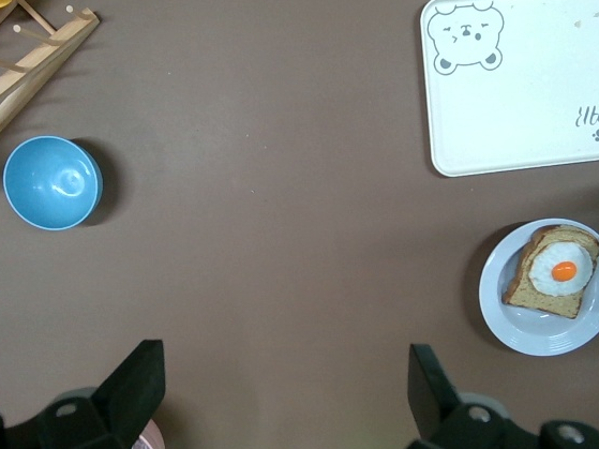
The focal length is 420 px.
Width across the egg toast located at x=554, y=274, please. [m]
0.107 m.
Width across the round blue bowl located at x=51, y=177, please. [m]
0.135 m.
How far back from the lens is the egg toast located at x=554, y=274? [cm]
61.9 cm.
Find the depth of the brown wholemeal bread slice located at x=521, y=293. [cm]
64.1 cm.
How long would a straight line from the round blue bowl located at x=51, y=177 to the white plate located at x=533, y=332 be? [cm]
78.8 cm.
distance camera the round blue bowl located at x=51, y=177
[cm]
62.9 cm.
